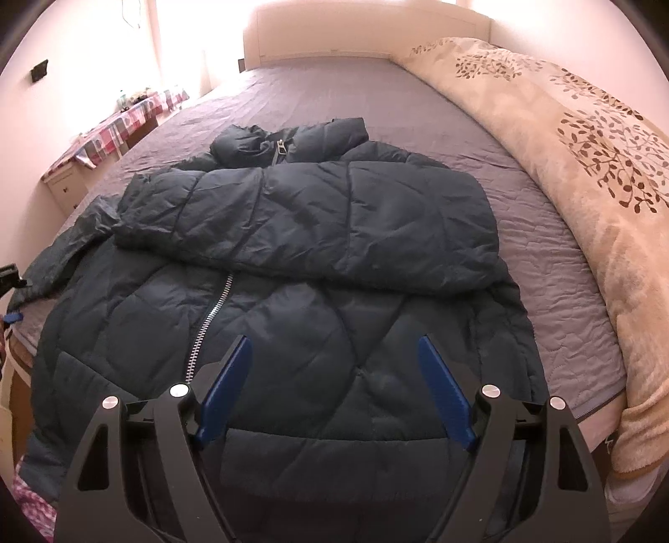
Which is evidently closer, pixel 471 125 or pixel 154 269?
pixel 154 269

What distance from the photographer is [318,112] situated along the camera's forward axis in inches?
20.63

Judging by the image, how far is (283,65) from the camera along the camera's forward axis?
1.22m

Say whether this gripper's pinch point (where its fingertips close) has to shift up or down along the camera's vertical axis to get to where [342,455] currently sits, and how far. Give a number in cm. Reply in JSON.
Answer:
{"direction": "down", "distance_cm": 6.9}

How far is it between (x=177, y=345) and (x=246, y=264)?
9.1 cm

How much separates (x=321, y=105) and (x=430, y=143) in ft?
1.04

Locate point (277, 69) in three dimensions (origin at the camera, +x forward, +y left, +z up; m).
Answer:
(1.113, 0.323, 1.180)

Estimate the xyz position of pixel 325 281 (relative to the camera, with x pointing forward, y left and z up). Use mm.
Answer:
(207, 7, -6)

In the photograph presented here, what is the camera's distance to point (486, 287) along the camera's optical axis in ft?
0.66

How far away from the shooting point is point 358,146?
1.087 ft

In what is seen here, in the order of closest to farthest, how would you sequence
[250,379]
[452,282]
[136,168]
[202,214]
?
1. [250,379]
2. [452,282]
3. [202,214]
4. [136,168]

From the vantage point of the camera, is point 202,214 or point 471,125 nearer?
point 202,214

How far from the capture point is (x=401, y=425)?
13.5 centimetres

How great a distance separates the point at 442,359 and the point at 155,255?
279mm

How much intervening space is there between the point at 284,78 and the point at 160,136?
2.114 feet

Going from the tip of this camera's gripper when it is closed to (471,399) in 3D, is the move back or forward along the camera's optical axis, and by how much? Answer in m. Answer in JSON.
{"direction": "back", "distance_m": 0.061}

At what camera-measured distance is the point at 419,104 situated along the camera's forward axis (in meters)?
0.60

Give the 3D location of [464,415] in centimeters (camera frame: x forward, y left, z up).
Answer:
(6.4, -4.1, -4.4)

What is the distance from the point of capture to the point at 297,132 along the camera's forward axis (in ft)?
1.24

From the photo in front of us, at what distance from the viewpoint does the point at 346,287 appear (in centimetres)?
20.2

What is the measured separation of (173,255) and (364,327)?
0.20 metres

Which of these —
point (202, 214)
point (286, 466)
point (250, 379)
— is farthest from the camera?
point (202, 214)

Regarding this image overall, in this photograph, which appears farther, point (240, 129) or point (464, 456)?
point (240, 129)

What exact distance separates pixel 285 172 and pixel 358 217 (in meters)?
0.11

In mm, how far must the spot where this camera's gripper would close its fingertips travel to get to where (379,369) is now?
48

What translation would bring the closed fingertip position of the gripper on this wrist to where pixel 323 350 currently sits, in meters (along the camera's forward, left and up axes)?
(0.036, 0.008, -0.014)

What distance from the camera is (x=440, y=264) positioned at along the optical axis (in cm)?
19.6
